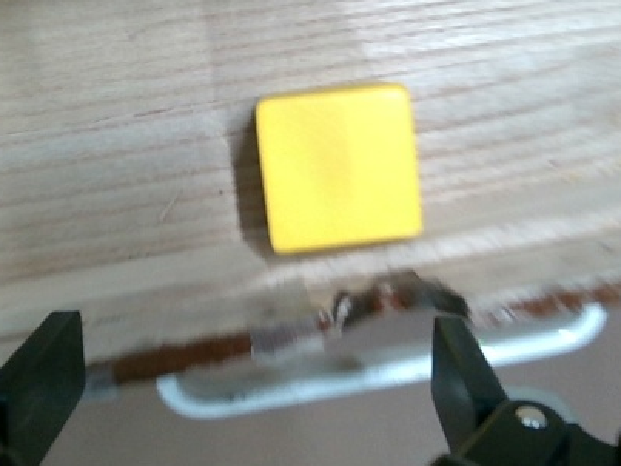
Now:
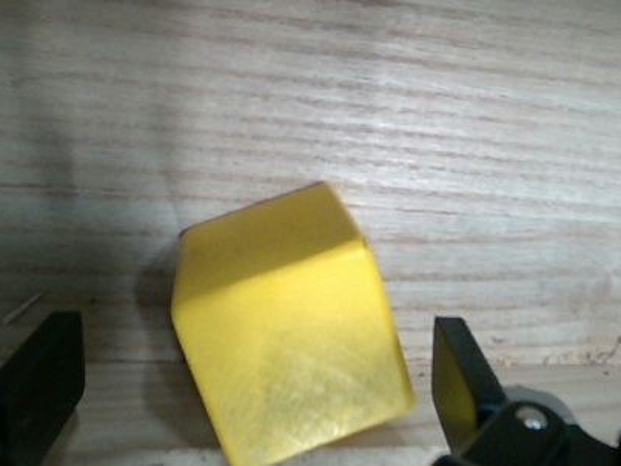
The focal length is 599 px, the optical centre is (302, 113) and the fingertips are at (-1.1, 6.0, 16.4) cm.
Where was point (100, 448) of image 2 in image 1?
[224, 281]
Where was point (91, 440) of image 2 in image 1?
[216, 277]
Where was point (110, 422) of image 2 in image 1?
[231, 264]
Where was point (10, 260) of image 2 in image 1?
[154, 172]
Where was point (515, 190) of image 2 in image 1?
[528, 30]
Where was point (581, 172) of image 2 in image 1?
[581, 2]
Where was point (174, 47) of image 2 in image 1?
out of view
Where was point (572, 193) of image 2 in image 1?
[578, 22]
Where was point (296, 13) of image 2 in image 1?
out of view
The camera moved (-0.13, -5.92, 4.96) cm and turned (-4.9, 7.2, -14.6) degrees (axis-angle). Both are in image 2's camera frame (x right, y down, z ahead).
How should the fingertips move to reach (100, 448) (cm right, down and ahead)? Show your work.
Match in image 1: (224, 281)
Lens distortion: small
Without the rotation = (224, 281) rotated by (4.9, -7.2, 14.6) degrees = (115, 197)
Parallax in y = 197 - 448 = -251 px
Pixels from centre = 197 - 113 = 84 px
Depth = (focal length * move down - pixels from centre * move ahead) / parallax = (599 * (-5.92) - 84 * 4.96) / (-251) = (-3546.08 - 416.64) / (-251) = -3962.72 / (-251) = 15.8 cm
Right of the camera = (x - centre x) * depth / focal length = (100 - 302) * 15.8 / 599 = -5.3 cm
Down from the camera = (y - centre y) * depth / focal length = (448 - 113) * 15.8 / 599 = 8.8 cm
From the fingertips = (right, down, depth) - fingertips = (-5.3, 8.8, 15.8) - (-1.1, 6.0, 16.4) = (-4.2, 2.8, -0.6) cm
Between the fingers? no
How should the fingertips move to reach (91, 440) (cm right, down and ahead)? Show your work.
Match in image 1: (216, 277)
Lens distortion: small
Without the rotation = (216, 277) rotated by (4.9, -7.2, 14.6) degrees = (107, 191)
Parallax in y = 191 - 440 = -249 px
Pixels from centre = 191 - 113 = 78 px
Depth = (focal length * move down - pixels from centre * move ahead) / parallax = (599 * (-5.92) - 78 * 4.96) / (-249) = (-3546.08 - 386.88) / (-249) = -3932.96 / (-249) = 15.8 cm
Right of the camera = (x - centre x) * depth / focal length = (91 - 302) * 15.8 / 599 = -5.6 cm
Down from the camera = (y - centre y) * depth / focal length = (440 - 113) * 15.8 / 599 = 8.6 cm
From the fingertips = (right, down, depth) - fingertips = (-5.6, 8.6, 15.8) - (-1.1, 6.0, 16.4) = (-4.5, 2.6, -0.6) cm
Between the fingers? no
